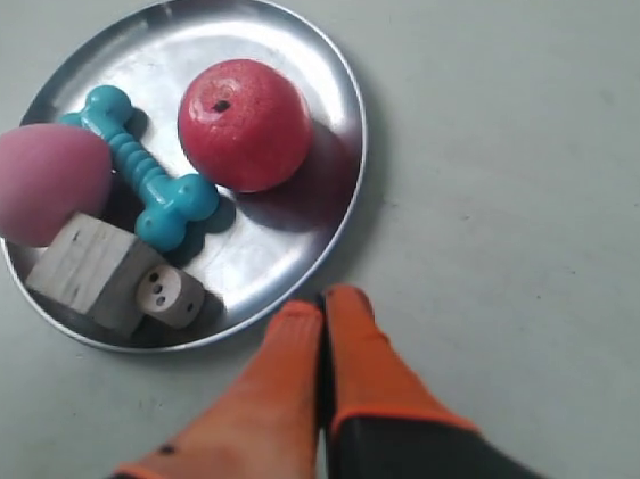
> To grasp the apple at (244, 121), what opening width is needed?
0.082 m
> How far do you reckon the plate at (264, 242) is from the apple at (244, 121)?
0.087 m or so.
